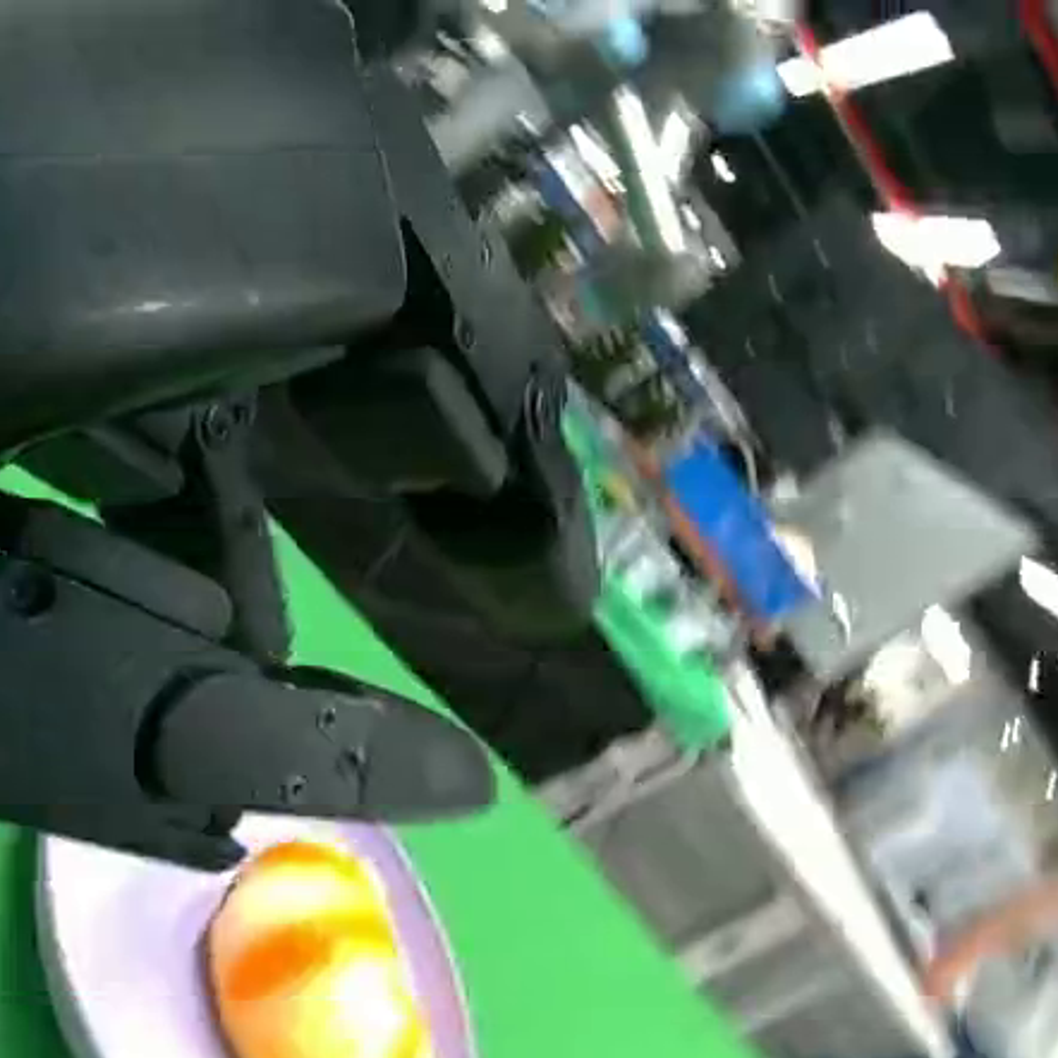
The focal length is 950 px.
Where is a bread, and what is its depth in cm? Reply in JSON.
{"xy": [324, 1023], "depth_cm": 28.6}
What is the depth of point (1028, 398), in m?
2.166
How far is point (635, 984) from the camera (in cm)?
60.5
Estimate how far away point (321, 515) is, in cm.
102.9
